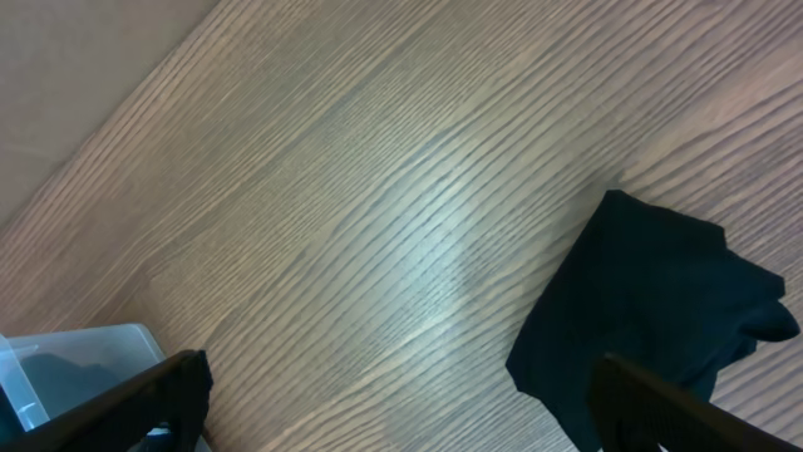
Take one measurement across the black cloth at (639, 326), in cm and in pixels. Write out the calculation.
Real size ≈ 17.8 cm
Endpoints: (553, 415), (724, 240)
Apparent size = √((724 - 553)² + (415 - 240)²) = 245 px
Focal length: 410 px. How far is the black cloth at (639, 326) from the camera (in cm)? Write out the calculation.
Depth = focal length · real size / apparent size = 410 · 17.8 / 245 = 29.8 cm
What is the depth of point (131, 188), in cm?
42.8
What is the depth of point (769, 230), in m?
0.297
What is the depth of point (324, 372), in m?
0.372
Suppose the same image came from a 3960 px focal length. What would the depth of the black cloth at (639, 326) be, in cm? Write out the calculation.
Depth = focal length · real size / apparent size = 3960 · 17.8 / 245 = 287.7 cm
